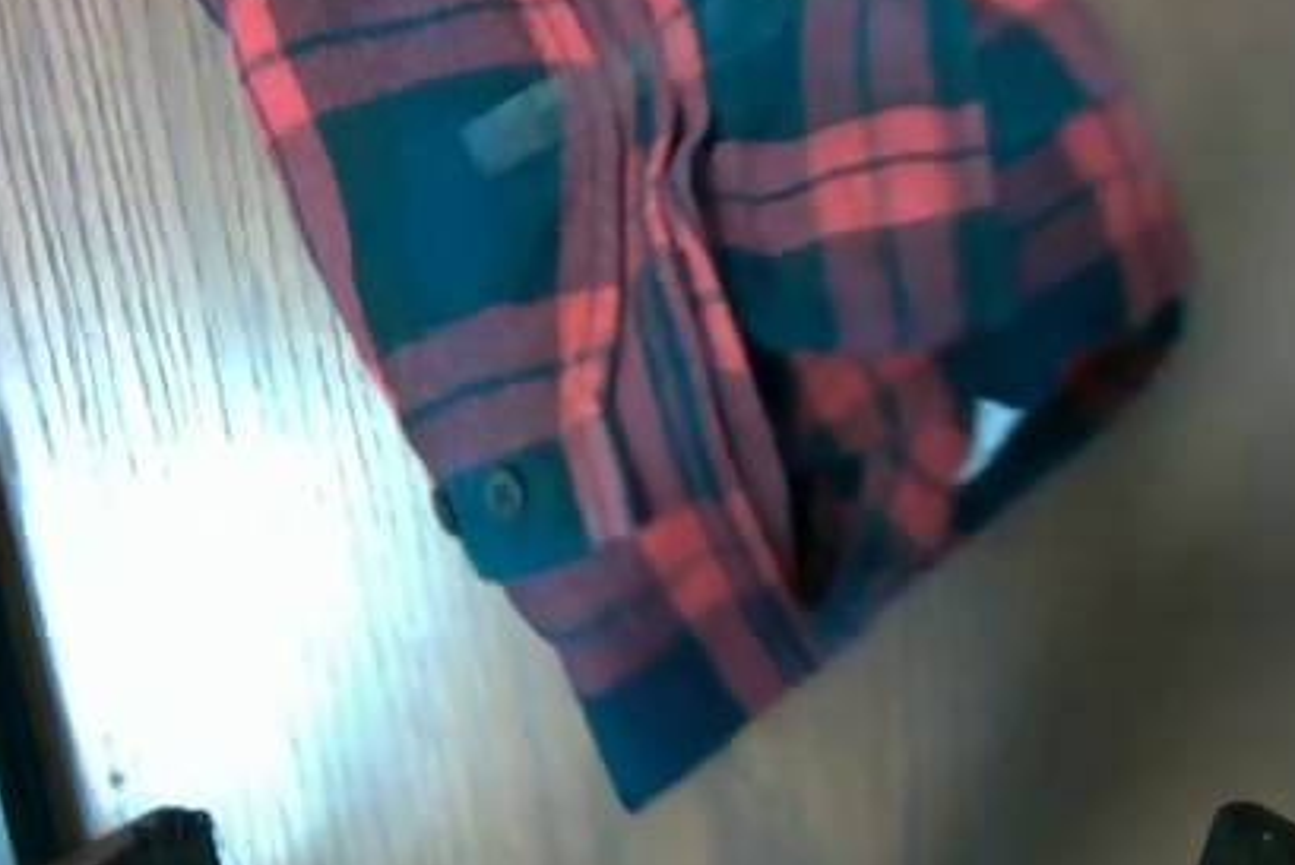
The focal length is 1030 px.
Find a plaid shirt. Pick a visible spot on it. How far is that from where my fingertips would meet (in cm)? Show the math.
Where the fingertips would meet: at (678, 863), depth ~ 9.5 cm
Plaid shirt: at (732, 207), depth ~ 21.8 cm
Forward = object depth - fingertip depth = 21.8 - 9.5 = 12.3 cm
Right of the fingertips ~ 1.0 cm
Down from the fingertips ~ -9.5 cm
Straight-line distance = sqrt(forward**2 + right**2 + down**2) = sqrt(12.3**2 + 1.0**2 + (-9.5)**2) = 15.6 cm
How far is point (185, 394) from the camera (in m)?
0.25
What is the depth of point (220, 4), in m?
0.21
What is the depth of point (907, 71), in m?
0.22
